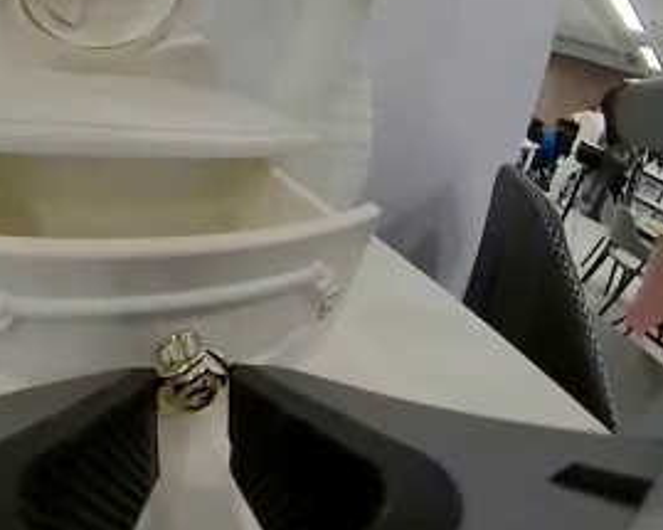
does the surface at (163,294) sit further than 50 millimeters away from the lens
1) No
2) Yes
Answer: 2
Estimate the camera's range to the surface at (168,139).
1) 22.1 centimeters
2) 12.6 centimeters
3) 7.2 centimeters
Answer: 2
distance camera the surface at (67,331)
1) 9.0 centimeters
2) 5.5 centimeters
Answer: 1
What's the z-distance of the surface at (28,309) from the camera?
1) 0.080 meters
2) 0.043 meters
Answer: 1
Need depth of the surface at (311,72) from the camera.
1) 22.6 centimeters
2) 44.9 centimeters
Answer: 1
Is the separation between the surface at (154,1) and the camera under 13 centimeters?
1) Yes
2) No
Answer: 2
